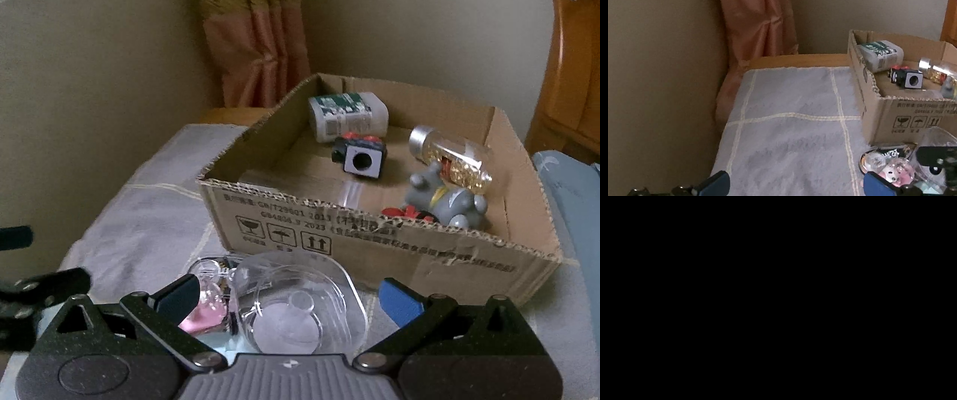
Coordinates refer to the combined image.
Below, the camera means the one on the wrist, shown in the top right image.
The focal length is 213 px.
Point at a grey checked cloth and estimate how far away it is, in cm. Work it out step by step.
Location: (790, 131)
Endpoints: (715, 161), (866, 144)
Span in pixels = √((866 - 715)² + (161 - 144)²) = 152 px
True span ≈ 19.5 cm
Depth = focal length · true span / span in pixels = 213 · 19.5 / 152 = 27.3 cm
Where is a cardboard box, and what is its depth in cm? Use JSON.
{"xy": [927, 114], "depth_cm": 21.9}
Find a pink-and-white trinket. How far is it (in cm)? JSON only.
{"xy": [896, 174], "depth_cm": 19.5}
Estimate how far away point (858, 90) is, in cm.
30.8
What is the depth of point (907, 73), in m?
0.30
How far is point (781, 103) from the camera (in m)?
0.33
